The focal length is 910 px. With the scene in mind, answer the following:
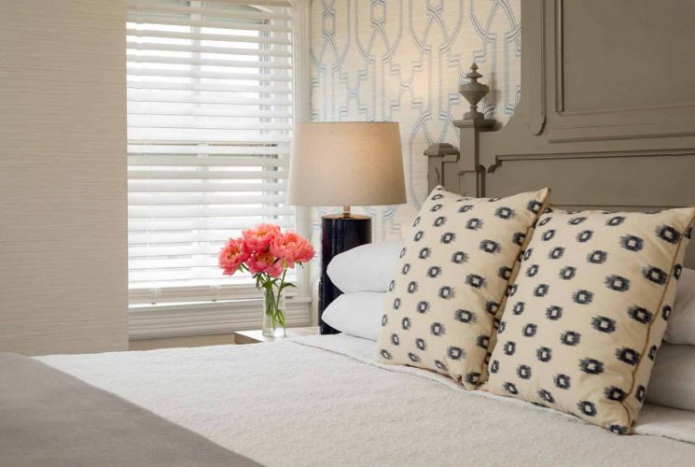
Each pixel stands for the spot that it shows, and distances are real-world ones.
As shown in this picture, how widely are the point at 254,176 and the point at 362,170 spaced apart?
3.18 ft

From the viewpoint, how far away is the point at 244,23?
160 inches

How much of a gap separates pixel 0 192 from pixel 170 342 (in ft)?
3.33

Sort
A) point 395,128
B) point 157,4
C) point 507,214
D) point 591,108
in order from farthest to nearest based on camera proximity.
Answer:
point 157,4, point 395,128, point 591,108, point 507,214

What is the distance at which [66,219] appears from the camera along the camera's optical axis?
11.1 ft

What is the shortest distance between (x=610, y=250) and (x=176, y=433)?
90cm

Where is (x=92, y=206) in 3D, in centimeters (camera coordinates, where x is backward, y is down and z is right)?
(-341, -10, -95)

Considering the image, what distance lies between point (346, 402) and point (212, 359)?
59cm

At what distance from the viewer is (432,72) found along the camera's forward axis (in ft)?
10.9

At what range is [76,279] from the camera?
3.41 m

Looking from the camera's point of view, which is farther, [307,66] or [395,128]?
[307,66]

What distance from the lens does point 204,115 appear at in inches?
154

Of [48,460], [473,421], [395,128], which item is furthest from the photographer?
[395,128]

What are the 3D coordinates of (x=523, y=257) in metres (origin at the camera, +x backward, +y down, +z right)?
(-2.04, 0.05, 0.40)

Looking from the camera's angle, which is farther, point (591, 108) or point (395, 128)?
point (395, 128)

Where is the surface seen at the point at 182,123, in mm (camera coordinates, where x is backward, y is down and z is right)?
(-3904, -470, -707)

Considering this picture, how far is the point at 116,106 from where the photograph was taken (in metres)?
3.43

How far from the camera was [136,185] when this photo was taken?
383 centimetres

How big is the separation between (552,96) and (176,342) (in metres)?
2.04

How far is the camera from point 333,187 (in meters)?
3.16

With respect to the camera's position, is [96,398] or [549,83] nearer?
[96,398]

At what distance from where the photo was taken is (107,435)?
60.1 inches

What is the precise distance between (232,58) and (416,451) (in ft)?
9.24
